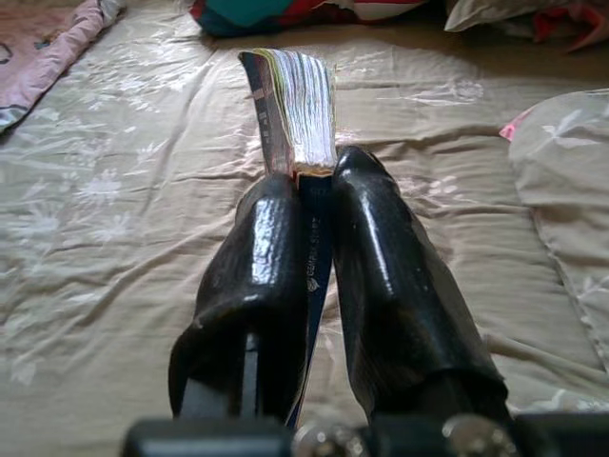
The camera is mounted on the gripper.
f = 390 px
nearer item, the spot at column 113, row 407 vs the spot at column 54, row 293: The spot at column 113, row 407.
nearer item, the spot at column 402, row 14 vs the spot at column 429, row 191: The spot at column 429, row 191.
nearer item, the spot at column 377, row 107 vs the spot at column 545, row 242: The spot at column 545, row 242.
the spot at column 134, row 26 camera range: 1069mm.
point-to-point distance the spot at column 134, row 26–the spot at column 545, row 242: 1149mm.
